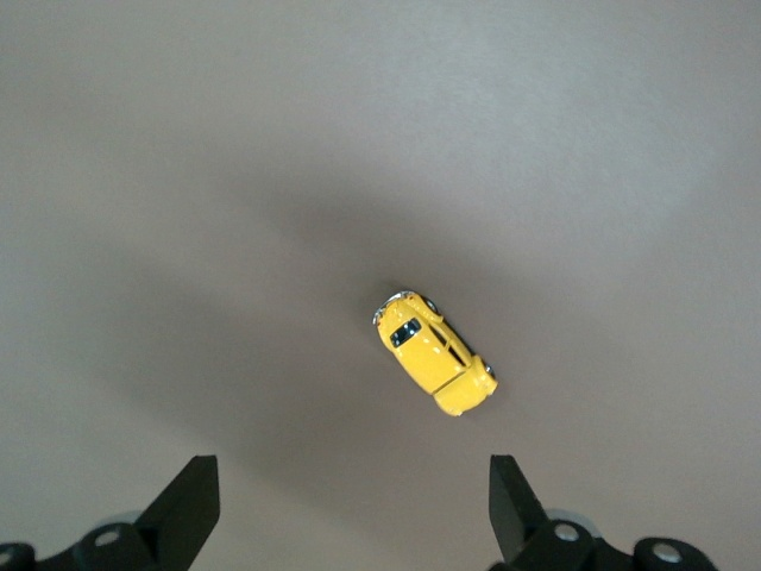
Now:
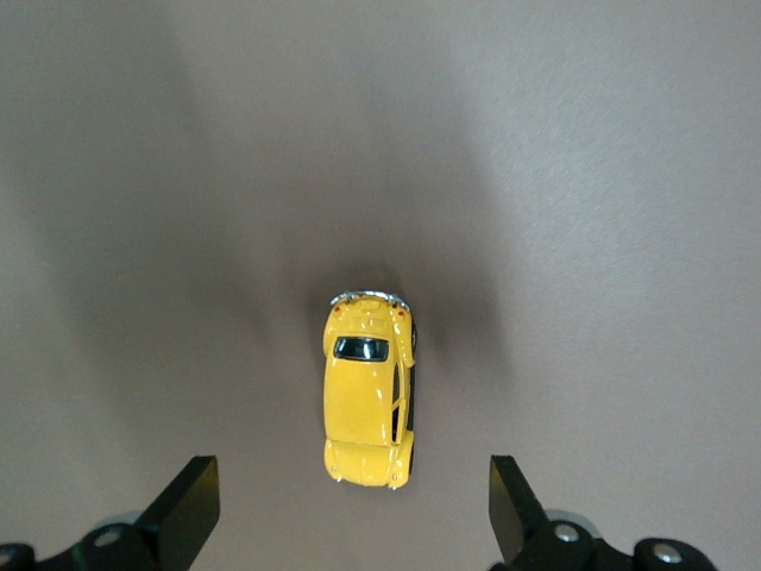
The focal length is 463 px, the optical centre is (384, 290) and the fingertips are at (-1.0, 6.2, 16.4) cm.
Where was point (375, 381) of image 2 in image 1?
[429, 344]
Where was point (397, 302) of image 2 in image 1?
[405, 294]
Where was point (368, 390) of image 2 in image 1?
[429, 352]
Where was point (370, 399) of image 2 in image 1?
[434, 355]
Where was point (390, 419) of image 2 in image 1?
[451, 356]
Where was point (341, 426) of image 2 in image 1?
[431, 380]
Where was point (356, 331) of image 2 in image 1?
[397, 325]
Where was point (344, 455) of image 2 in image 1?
[448, 396]
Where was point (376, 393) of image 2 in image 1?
[434, 350]
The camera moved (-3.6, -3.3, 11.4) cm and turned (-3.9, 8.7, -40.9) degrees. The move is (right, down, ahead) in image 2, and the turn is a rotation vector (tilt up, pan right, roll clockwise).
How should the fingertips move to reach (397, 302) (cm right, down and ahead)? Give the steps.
Same point in image 1: (405, 294)
Lens distortion: small
Without the rotation = (405, 294) rotated by (3.9, -8.7, 40.9) degrees = (343, 254)
Disparity in x = 343 − 397 = -54 px
Pixels from centre = 343 − 384 = -41 px
Depth = (focal length × move right − pixels from centre × move ahead) / disparity = (463 × (-3.6) − (-41) × 11.4) / (-54) = (-1666.8 − (-467.4)) / (-54) = -1199.4 / (-54) = 22.2 cm
Right of the camera = (x − centre x) × depth / focal length = (397 − 384) × 22.2 / 463 = 0.6 cm
Down from the camera = (y − centre y) × depth / focal length = (302 − 290) × 22.2 / 463 = 0.6 cm
From the fingertips = (right, down, depth) − fingertips = (0.6, 0.6, 22.2) − (-1.0, 6.2, 16.4) = (1.6, -5.6, 5.8) cm
Is that point where the fingertips would close? no
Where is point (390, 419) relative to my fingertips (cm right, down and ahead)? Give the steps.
Same point in image 1: (451, 356)
Lens distortion: small
Without the rotation = (451, 356) rotated by (3.9, -8.7, 40.9) degrees = (338, 330)
Disparity in y = 330 − 419 = -89 px
Pixels from centre = 330 − 290 = 40 px
Depth = (focal length × move down − pixels from centre × move ahead) / disparity = (463 × (-3.3) − 40 × 11.4) / (-89) = (-1527.9 − 456) / (-89) = -1983.9 / (-89) = 22.3 cm
Right of the camera = (x − centre x) × depth / focal length = (390 − 384) × 22.3 / 463 = 0.3 cm
Down from the camera = (y − centre y) × depth / focal length = (419 − 290) × 22.3 / 463 = 6.2 cm
From the fingertips = (right, down, depth) − fingertips = (0.3, 6.2, 22.3) − (-1.0, 6.2, 16.4) = (1.3, 0.0, 5.9) cm
Is that point where the fingertips would close? no
